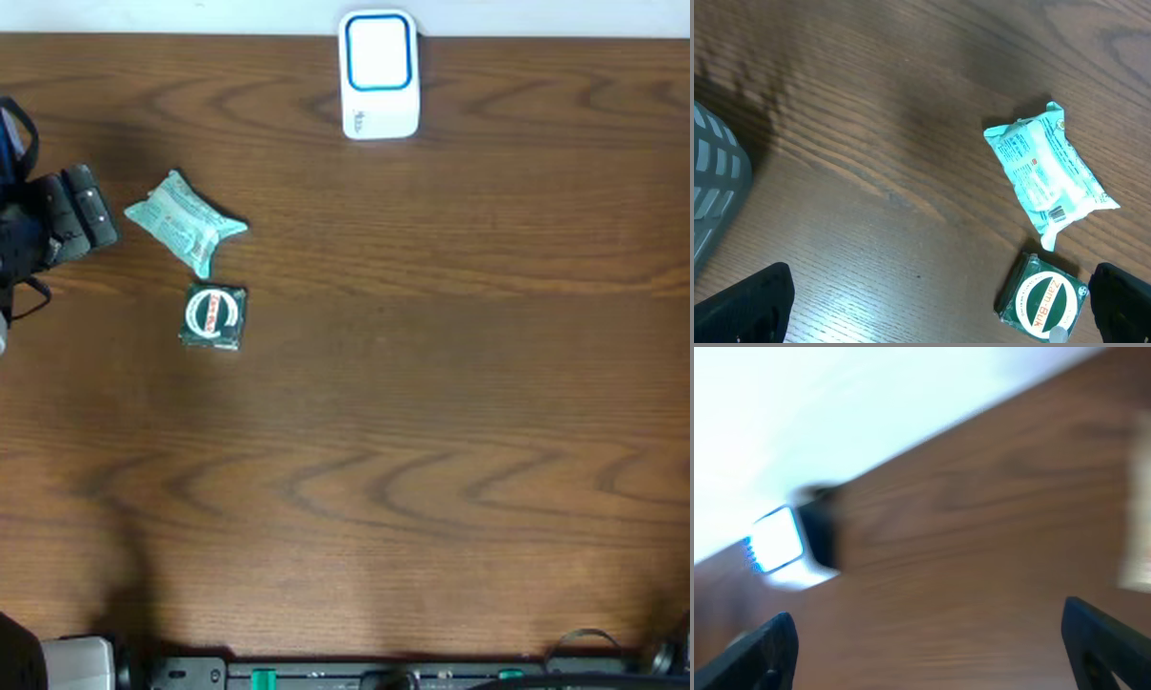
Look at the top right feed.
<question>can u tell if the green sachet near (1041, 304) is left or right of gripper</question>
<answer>Right</answer>
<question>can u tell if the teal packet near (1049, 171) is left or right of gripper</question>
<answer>Right</answer>
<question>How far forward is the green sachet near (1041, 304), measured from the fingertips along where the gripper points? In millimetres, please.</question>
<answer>Approximately 119 millimetres</answer>
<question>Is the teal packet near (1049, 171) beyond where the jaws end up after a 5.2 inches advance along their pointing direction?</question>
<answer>Yes</answer>
